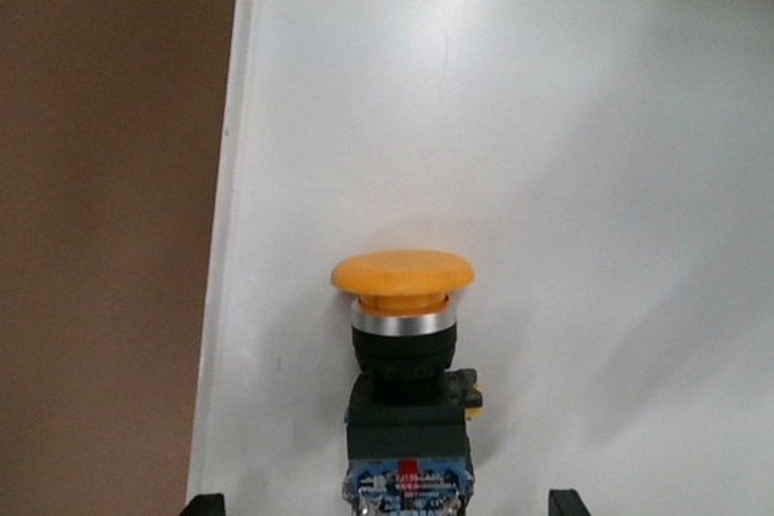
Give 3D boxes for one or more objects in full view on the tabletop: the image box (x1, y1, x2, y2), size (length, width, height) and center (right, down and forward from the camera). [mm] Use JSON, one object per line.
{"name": "orange push button switch", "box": [331, 249, 474, 315], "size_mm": [37, 15, 34], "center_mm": [5, 6, 155]}

